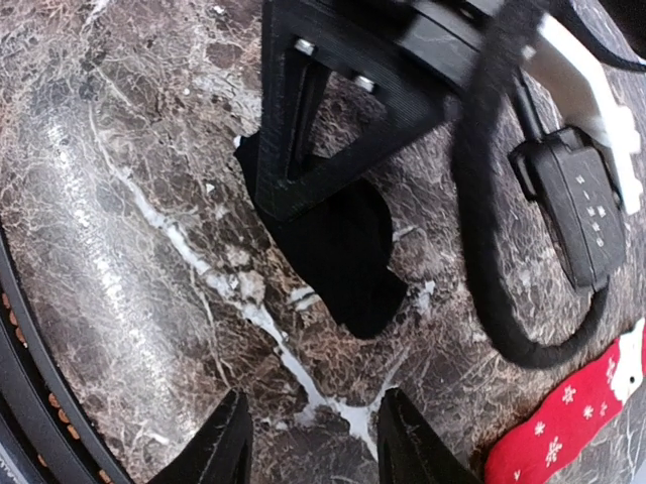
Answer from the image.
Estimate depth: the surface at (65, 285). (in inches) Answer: About 4.8 inches
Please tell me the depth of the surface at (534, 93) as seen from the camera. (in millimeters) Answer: About 205 millimeters
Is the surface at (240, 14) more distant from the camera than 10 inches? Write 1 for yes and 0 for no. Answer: 0
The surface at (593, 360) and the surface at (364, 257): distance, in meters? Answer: About 0.240 meters
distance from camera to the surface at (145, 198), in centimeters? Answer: About 13.4 centimeters
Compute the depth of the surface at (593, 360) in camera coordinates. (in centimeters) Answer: About 21.2 centimeters
